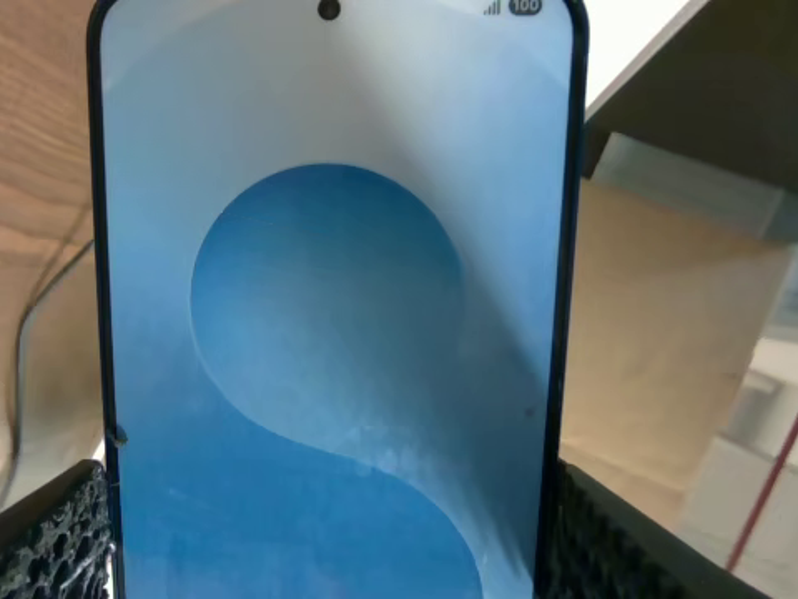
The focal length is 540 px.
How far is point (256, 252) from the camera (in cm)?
8.5
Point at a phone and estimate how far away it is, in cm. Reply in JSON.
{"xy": [338, 135], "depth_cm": 8.2}
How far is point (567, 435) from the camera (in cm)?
86.0
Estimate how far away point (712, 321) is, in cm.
81.6
